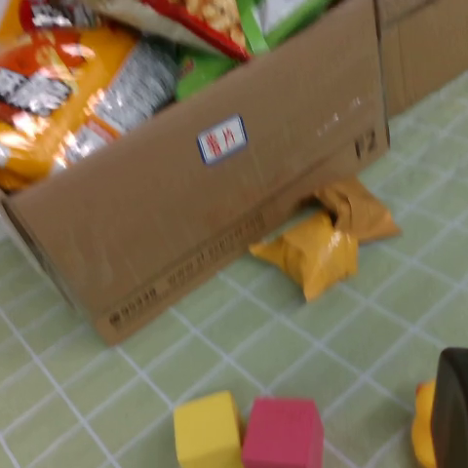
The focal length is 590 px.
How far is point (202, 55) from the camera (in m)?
0.43
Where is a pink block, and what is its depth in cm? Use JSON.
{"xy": [286, 429], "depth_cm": 32.8}
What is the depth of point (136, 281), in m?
0.43
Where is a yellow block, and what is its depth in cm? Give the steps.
Pixel: (208, 439)
Edge pixels: (175, 432), (239, 429)
Apparent size = sqrt((239 - 175)^2 + (432 - 429)^2) = 64 px
Actual size ≈ 3.9 cm
Distance = focal length * actual size / apparent size = 590 * 3.9 / 64 = 36.0 cm
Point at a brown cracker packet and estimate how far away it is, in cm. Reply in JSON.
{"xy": [316, 253], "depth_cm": 43.9}
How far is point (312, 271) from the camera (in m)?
0.43
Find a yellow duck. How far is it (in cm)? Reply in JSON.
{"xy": [424, 402], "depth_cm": 32.5}
